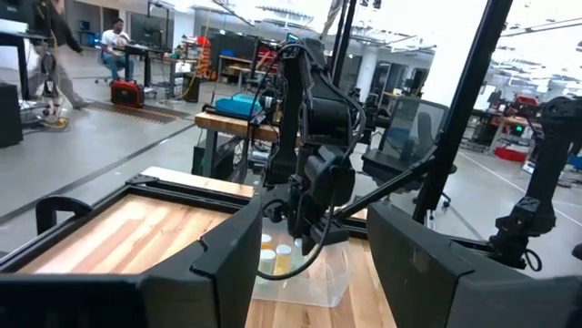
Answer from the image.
Could you work out how far sideways the hand has to go to line up with the white cap seen at (284, 249)?
left: 1.1 inches
Project the fingertip-to-white cap seen at (284, 249) vector onto the approach axis: how long is it?
13.5 inches
how far is the white cap seen at (284, 249) off the gripper line vertically in the hand cam
down: 10.2 inches
